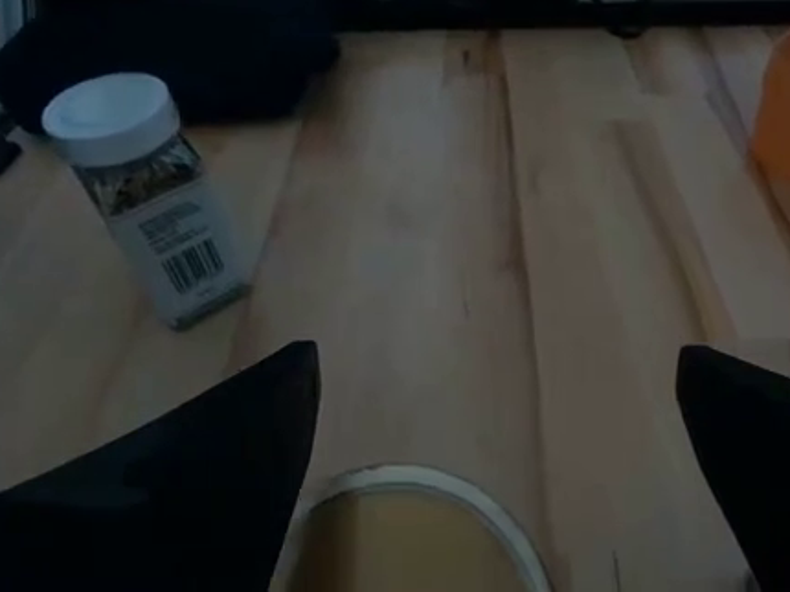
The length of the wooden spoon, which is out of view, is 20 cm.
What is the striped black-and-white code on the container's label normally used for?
Identifying the product when scanned
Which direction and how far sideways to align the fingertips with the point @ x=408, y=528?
left: 0.7 in
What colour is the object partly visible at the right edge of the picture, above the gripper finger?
The object is orange.
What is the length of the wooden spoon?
The wooden spoon is 20 cm long.
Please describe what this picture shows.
A dimly lit wooden surface holds a capped container with a printed label, a round-rimmed object at the bottom edge and a dark item at the back, with two black gripper fingers in the foreground.
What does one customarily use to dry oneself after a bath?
A towel
